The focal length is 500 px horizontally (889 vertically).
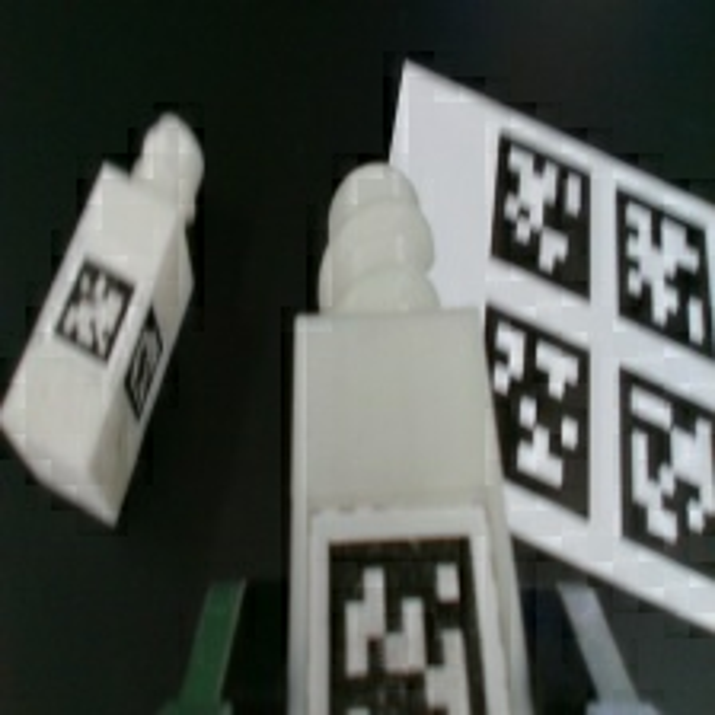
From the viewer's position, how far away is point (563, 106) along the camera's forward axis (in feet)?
0.896

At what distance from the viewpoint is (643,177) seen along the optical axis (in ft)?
0.871

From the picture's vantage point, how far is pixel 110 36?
24.6 centimetres

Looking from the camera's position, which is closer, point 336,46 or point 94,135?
point 94,135

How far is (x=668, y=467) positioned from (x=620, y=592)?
4.3cm

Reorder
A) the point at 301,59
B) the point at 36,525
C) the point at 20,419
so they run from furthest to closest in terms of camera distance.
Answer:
the point at 301,59 > the point at 36,525 > the point at 20,419

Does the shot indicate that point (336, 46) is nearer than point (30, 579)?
No

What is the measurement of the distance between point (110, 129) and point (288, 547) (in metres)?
0.138

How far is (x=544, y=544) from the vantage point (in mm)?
201

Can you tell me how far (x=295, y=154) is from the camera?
0.240 meters

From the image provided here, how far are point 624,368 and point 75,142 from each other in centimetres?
25.3

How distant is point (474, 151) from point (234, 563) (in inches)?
6.33

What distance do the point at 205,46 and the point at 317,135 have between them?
0.062m

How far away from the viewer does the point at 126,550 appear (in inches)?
7.06

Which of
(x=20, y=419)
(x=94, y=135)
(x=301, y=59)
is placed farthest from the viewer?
(x=301, y=59)

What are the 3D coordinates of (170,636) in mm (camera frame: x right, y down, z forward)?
(-66, 55, 173)

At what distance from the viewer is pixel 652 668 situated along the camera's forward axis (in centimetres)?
19.3

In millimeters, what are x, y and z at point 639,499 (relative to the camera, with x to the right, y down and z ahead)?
(116, 35, 212)

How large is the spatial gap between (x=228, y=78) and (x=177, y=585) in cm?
14.0

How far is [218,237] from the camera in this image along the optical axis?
8.69 inches

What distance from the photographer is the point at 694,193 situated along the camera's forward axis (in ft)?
0.878

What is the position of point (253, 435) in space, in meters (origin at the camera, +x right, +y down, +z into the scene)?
(-0.043, 0.019, 0.197)

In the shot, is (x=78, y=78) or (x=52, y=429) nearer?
(x=52, y=429)
